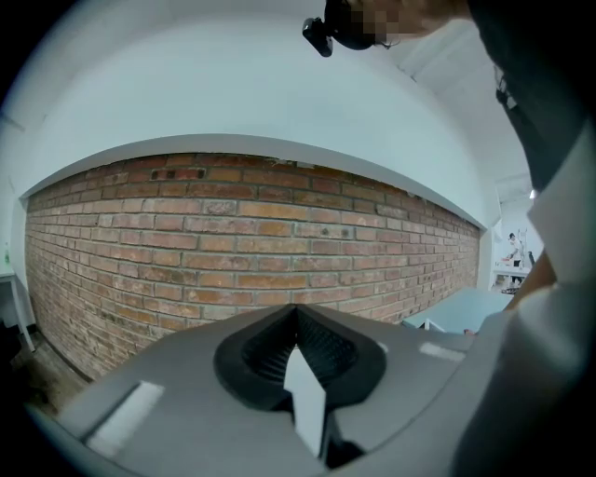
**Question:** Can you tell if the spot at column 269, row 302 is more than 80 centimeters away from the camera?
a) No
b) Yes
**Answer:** a

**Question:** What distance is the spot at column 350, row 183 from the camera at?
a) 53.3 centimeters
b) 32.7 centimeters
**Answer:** a

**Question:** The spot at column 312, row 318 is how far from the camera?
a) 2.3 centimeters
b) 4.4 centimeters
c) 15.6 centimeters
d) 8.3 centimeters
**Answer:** d

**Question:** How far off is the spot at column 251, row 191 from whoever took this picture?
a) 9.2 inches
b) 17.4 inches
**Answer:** b

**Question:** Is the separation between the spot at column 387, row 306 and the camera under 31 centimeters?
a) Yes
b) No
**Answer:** b

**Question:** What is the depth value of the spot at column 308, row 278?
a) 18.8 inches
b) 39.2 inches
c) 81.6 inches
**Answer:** a

